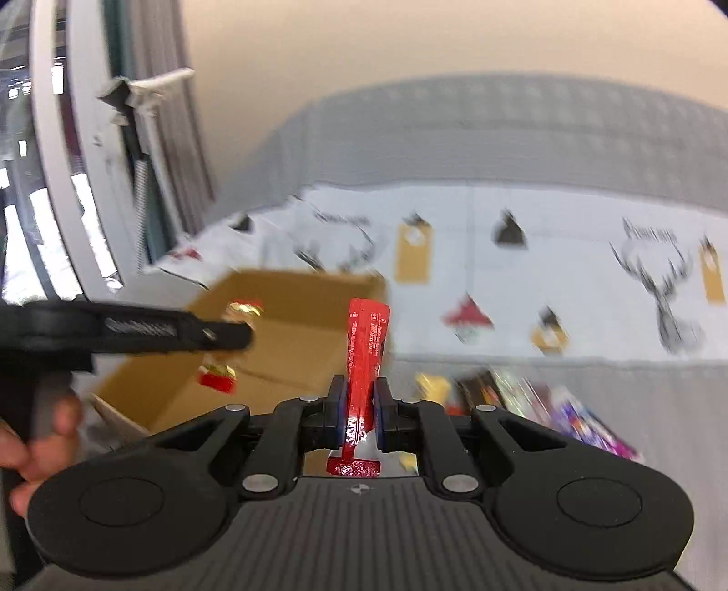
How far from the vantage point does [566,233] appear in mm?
497

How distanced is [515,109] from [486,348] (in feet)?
1.517

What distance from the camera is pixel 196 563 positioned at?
0.034 metres

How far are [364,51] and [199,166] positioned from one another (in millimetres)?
670

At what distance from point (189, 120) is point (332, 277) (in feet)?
2.995

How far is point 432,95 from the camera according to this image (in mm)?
596

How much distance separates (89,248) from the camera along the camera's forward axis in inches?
33.62

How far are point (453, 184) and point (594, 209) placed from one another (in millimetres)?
269

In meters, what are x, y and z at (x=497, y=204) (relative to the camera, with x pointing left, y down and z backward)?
(-0.239, -0.180, -0.544)

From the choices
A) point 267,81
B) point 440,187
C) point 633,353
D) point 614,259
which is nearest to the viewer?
point 633,353

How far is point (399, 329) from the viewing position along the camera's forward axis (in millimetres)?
549

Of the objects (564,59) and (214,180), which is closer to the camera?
(564,59)

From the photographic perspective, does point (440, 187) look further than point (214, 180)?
No

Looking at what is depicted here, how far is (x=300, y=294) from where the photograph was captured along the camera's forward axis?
0.542 metres

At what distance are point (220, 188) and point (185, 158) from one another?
185 mm

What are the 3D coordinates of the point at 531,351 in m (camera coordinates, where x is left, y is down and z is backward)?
(-0.253, 0.066, -0.461)

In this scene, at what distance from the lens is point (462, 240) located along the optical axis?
0.554 metres

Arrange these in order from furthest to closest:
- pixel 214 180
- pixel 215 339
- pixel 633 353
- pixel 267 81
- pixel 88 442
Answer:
pixel 214 180
pixel 267 81
pixel 633 353
pixel 88 442
pixel 215 339

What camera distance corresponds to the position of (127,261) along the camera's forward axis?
1.046 meters

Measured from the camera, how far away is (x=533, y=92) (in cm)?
51.2

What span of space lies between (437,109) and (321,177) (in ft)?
0.918

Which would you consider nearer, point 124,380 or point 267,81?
point 124,380

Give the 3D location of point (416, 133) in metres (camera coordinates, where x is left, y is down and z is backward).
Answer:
(-0.109, -0.344, -0.607)
